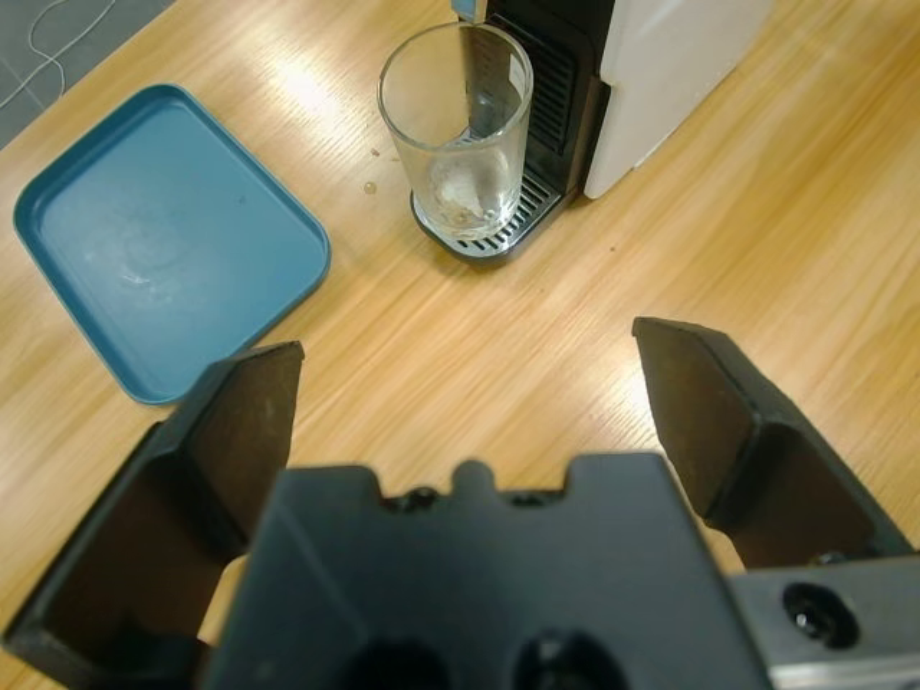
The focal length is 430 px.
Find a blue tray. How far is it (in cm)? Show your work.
Location: (167, 240)
Opposite edges: (73, 318), (257, 164)
Apparent span = sqrt((257 - 73)^2 + (318 - 164)^2) = 240 px
Real span ≈ 17.1 cm
Depth = focal length * real span / apparent span = 430 * 17.1 / 240 = 30.6 cm
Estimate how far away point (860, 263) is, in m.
0.274
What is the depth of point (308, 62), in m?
0.345
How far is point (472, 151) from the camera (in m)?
0.191
